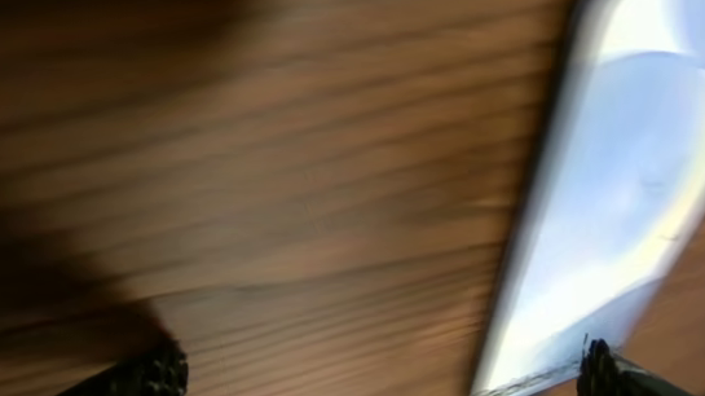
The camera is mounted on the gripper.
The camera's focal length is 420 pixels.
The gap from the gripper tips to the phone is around 10.0 cm.
